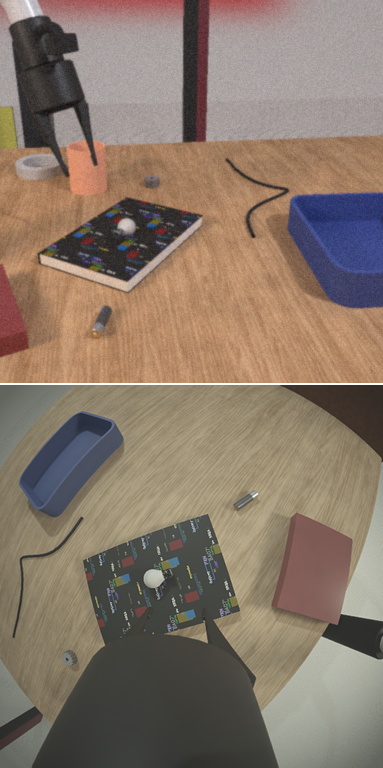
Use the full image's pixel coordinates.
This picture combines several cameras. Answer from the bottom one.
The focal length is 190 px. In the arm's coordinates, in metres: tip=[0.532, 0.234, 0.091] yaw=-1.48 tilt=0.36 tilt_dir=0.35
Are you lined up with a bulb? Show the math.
Bulb: pixel (156, 577)
Spot straight below the gripper: (188, 600)
Offset right in the image ~ -0.045 m
Offset up in the image ~ 0.035 m
Image right, in the arm's axes = (cos(yaw), sin(yaw)) = (cos(-1.48), sin(-1.48)) = (0.091, -0.996)
Image up, in the arm's axes = (-sin(yaw), cos(yaw)) = (0.996, 0.091)
Move = offset right * image right + offset up * image up = -0.045 * (0.091, -0.996) + 0.035 * (0.996, 0.091) = (0.031, 0.048) m
New position = tip + move = (0.532, 0.234) + (0.031, 0.048) = (0.563, 0.282) m
Distance to move = sqrt(0.031**2 + 0.048**2) = 0.057 m
Lined up (within 0.02 m)? 0.057 >= 0.02, so no
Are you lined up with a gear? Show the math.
Gear: pixel (69, 658)
Spot straight below the gripper: (188, 600)
Offset right in the image ~ -0.248 m
Offset up in the image ~ -0.130 m
Image right, in the arm's axes = (cos(yaw), sin(yaw)) = (cos(-1.48), sin(-1.48)) = (0.091, -0.996)
Image up, in the arm's axes = (-sin(yaw), cos(yaw)) = (0.996, 0.091)
Move = offset right * image right + offset up * image up = -0.248 * (0.091, -0.996) + (-0.130) * (0.996, 0.091) = (-0.152, 0.235) m
New position = tip + move = (0.532, 0.234) + (-0.152, 0.235) = (0.380, 0.469) m
Distance to move = sqrt((-0.152)**2 + 0.235**2) = 0.280 m
Lined up (within 0.02 m)? 0.280 >= 0.02, so no
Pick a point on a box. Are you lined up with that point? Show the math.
Box: pixel (314, 570)
Spot straight below the gripper: (188, 600)
Offset right in the image ~ 0.211 m
Offset up in the image ~ 0.047 m
Image right, in the arm's axes = (cos(yaw), sin(yaw)) = (cos(-1.48), sin(-1.48)) = (0.091, -0.996)
Image up, in the arm's axes = (-sin(yaw), cos(yaw)) = (0.996, 0.091)
Move = offset right * image right + offset up * image up = 0.211 * (0.091, -0.996) + 0.047 * (0.996, 0.091) = (0.066, -0.206) m
New position = tip + move = (0.532, 0.234) + (0.066, -0.206) = (0.598, 0.028) m
Distance to move = sqrt(0.066**2 + (-0.206)**2) = 0.216 m
Lined up (within 0.02 m)? 0.216 >= 0.02, so no
